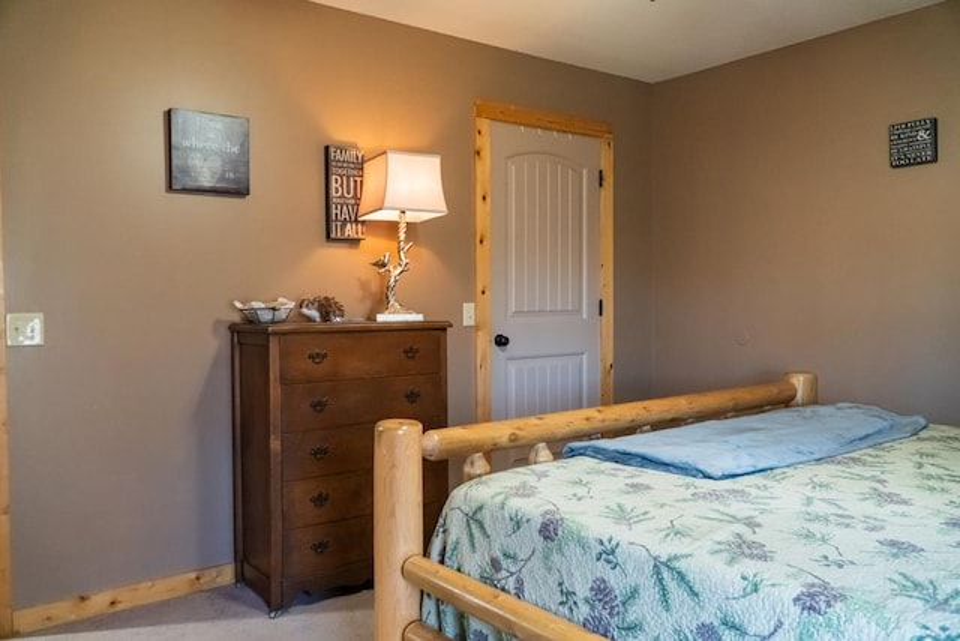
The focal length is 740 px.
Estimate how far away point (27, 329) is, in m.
2.555
